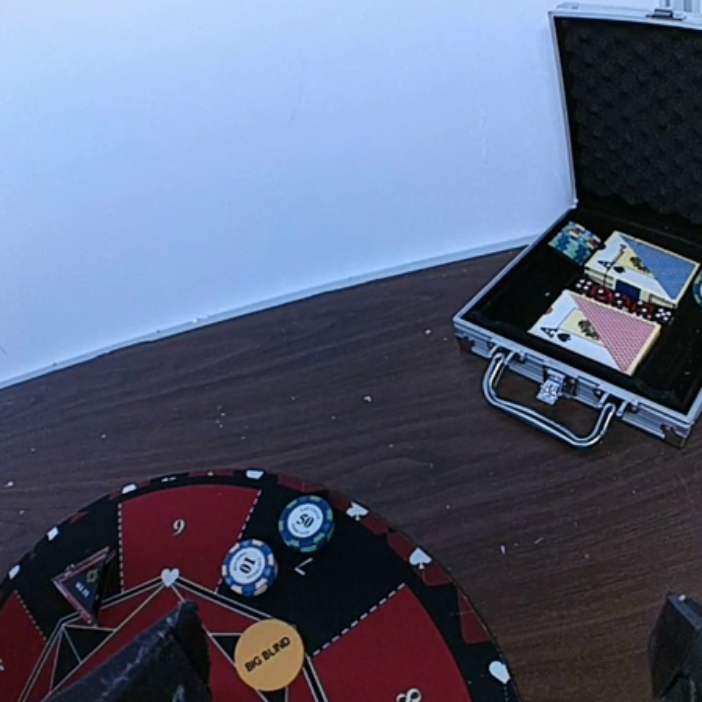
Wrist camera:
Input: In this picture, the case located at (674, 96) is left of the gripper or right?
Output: right
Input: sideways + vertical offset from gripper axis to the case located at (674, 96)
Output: right by 0.203 m / up by 0.136 m
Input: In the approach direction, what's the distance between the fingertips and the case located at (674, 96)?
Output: 0.365 m
